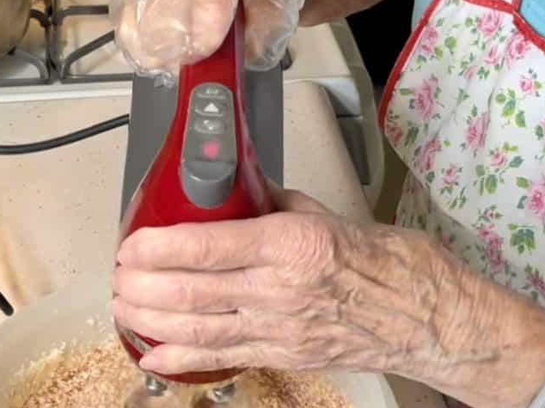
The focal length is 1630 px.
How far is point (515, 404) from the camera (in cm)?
79.1
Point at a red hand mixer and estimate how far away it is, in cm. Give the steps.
Pixel: (201, 171)
Opposite edges: (159, 392), (240, 5)
Apparent size = sqrt((240 - 159)^2 + (392 - 5)^2) = 395 px
Real size ≈ 17.5 cm
Depth = focal length * real size / apparent size = 1630 * 17.5 / 395 = 72.2 cm
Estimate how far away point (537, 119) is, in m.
0.954
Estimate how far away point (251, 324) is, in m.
0.752
